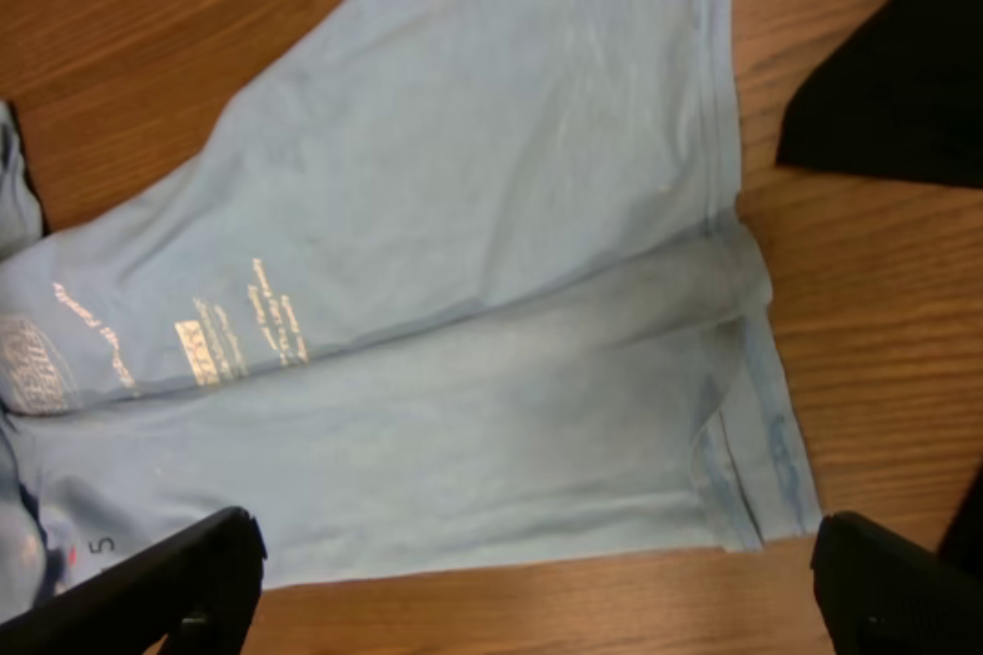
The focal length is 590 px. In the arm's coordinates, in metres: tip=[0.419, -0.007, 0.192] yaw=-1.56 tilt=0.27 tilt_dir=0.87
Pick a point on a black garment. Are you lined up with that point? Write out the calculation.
Black garment: at (965, 97)
Spot straight below the gripper: (623, 296)
Offset right in the image ≈ 0.128 m
Offset up in the image ≈ 0.088 m
Image right, in the arm's axes = (cos(yaw), sin(yaw)) = (cos(-1.56), sin(-1.56)) = (0.011, -1.000)
Image up, in the arm's axes = (-sin(yaw), cos(yaw)) = (1.000, 0.011)
Move = offset right · image right + offset up · image up = 0.128 · (0.011, -1.000) + 0.088 · (1.000, 0.011) = (0.089, -0.127) m
Goal = tip + move = (0.419, -0.007) + (0.089, -0.127) = (0.508, -0.134) m
Length of the move = √(0.089² + (-0.127)²) = 0.155 m
Lined up (within 0.02 m)? 0.155 ≥ 0.02, so no
